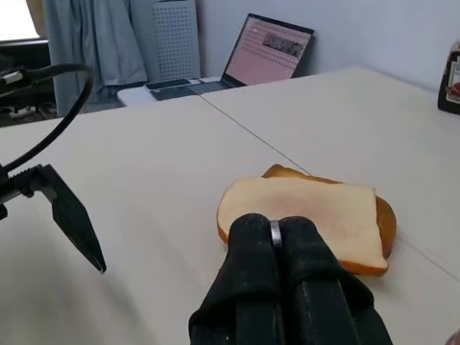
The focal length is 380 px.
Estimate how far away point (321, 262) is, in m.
0.071
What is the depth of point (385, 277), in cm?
29.7
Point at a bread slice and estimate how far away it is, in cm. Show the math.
Pixel: (347, 216)
Edge pixels: (224, 196), (394, 238)
Size in the image = √((394 - 224)² + (238 - 196)²) = 175 px
True size ≈ 14.9 cm
Distance from the camera = focal length · true size / size in the image = 380 · 14.9 / 175 = 32.4 cm
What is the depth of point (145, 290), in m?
0.284
